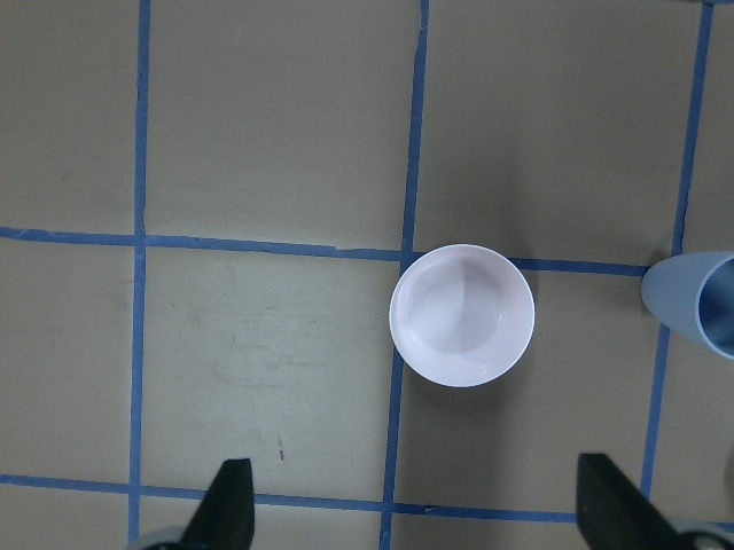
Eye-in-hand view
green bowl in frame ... No
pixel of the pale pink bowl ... x=461, y=315
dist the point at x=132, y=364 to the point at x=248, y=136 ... 23.6 centimetres
